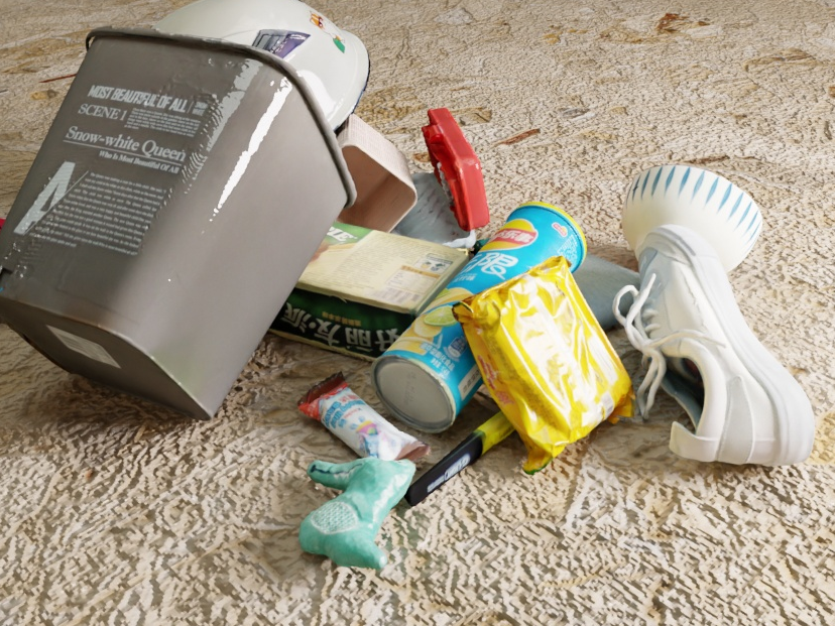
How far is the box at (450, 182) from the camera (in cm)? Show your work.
Edges: (445, 107), (408, 237)
Real span across the view ≈ 13.5 cm
Span in the image = √((445 - 408)² + (237 - 107)²) = 135 px
Focal length ≈ 930 px
Distance = focal length · real span / span in the image = 930 · 13.5 / 135 = 93.0 cm
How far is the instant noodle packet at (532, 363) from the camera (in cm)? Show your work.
Edges: (508, 280), (583, 437)
Real span across the view ≈ 12.0 cm
Span in the image = √((583 - 508)² + (437 - 280)²) = 174 px
Distance = focal length · real span / span in the image = 930 · 12.0 / 174 = 64.1 cm
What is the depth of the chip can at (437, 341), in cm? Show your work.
Edges: (572, 218), (393, 415)
Real span across the view ≈ 20.2 cm
Span in the image = √((572 - 393)² + (415 - 218)²) = 266 px
Distance = focal length · real span / span in the image = 930 · 20.2 / 266 = 70.6 cm
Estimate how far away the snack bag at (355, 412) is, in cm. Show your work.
Edges: (320, 381), (416, 461)
Real span across the view ≈ 8.7 cm
Span in the image = √((416 - 320)² + (461 - 381)²) = 125 px
Distance = focal length · real span / span in the image = 930 · 8.7 / 125 = 64.7 cm
